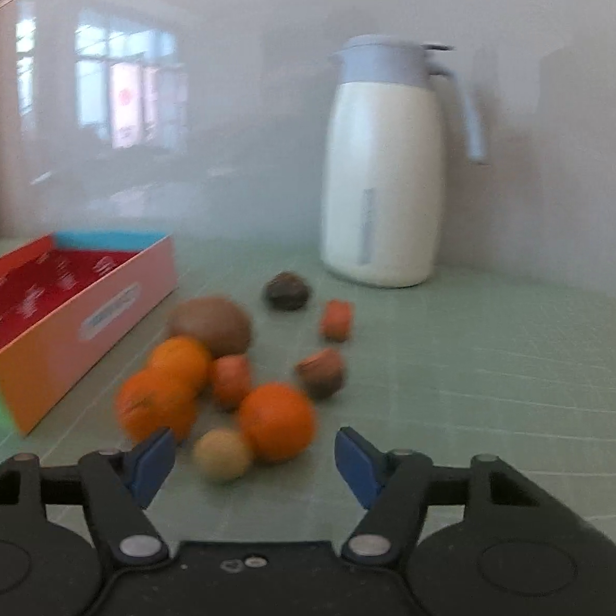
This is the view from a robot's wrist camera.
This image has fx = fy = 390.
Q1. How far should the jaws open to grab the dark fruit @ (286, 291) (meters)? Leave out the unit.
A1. 0.038

